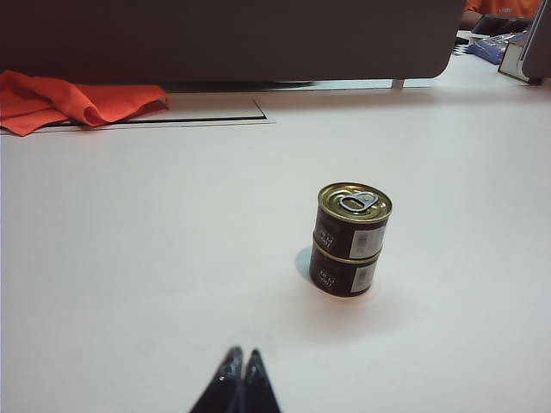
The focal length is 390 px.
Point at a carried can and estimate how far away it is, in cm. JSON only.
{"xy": [355, 211], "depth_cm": 27.4}
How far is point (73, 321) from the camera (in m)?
0.268
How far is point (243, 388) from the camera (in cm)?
9.5
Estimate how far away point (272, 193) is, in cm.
42.8
